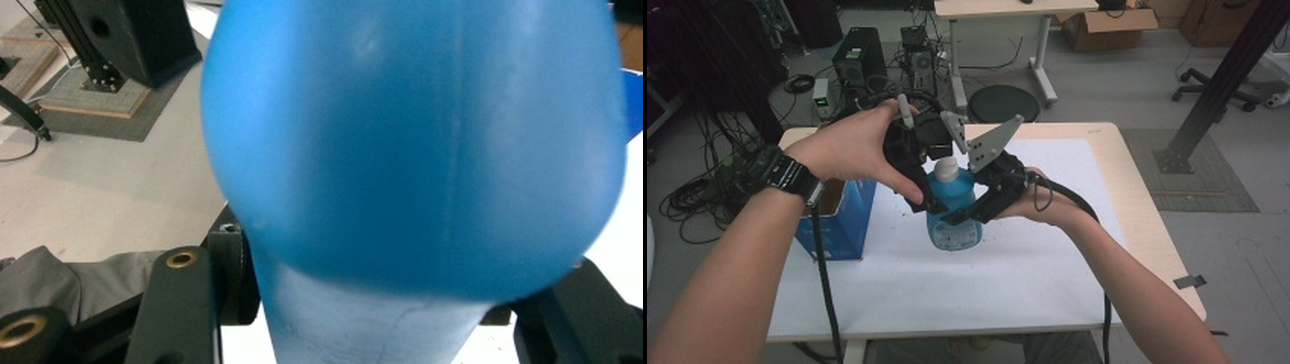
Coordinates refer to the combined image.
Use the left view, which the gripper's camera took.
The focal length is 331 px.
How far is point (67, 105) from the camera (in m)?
1.388
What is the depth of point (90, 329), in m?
0.067
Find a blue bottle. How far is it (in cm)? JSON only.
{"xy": [413, 143], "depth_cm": 4.5}
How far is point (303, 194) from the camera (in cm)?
4.8
